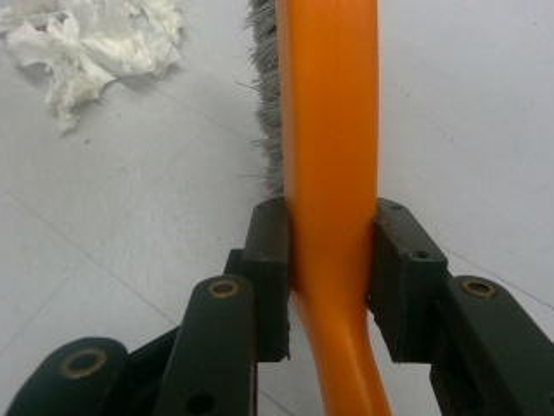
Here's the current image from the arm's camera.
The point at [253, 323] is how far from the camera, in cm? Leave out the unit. 6.3
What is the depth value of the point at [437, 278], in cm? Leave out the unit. 7.3
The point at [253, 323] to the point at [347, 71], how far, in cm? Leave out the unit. 5.7
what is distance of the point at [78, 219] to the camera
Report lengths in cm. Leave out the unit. 18.9
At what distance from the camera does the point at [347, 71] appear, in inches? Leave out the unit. 3.3
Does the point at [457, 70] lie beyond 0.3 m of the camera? no
